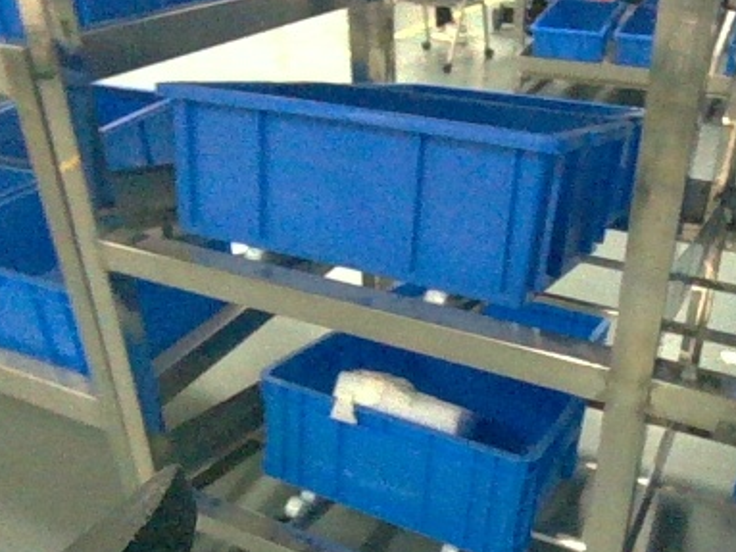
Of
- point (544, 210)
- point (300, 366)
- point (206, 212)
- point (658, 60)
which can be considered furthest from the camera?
point (300, 366)

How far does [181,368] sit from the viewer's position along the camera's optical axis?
1258 mm

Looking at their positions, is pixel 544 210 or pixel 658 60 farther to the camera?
pixel 544 210

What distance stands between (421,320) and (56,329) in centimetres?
69.5

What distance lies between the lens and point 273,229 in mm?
894

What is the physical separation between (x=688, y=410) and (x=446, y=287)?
269 mm

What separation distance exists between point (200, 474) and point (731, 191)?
0.990 m

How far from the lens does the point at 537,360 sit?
27.90 inches

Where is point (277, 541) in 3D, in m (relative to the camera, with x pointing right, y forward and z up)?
(-0.121, 1.058, -0.362)

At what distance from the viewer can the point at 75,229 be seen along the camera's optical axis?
98.1 cm

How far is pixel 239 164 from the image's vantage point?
0.893 metres

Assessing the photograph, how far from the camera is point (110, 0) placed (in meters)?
1.060

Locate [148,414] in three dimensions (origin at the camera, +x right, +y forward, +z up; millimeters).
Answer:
(-298, 1100, -192)

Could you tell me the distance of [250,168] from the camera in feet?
2.905

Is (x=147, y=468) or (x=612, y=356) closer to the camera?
(x=612, y=356)

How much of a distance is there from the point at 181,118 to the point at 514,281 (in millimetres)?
425

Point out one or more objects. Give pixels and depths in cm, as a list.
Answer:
- rack [658, 225]: 60.1 cm

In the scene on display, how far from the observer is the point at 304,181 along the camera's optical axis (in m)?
0.854
